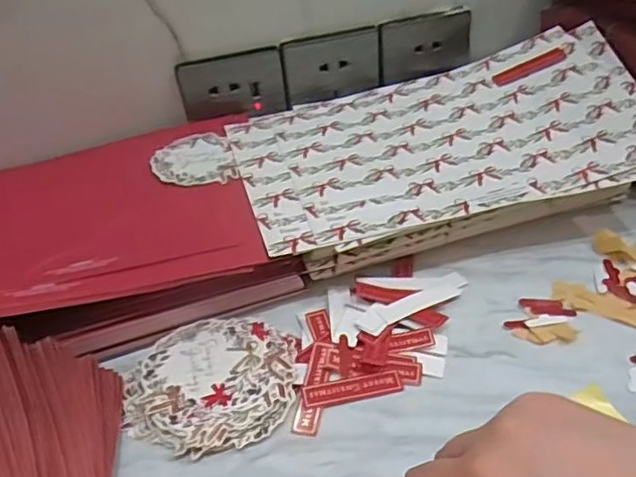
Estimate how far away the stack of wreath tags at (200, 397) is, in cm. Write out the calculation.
Edges: (123, 386), (296, 386)
Real size: about 10.3 cm
Size in pixels = 296 - 123 = 173 px
Focal length: about 590 px
Depth = focal length * real size / size in pixels = 590 * 10.3 / 173 = 35.1 cm
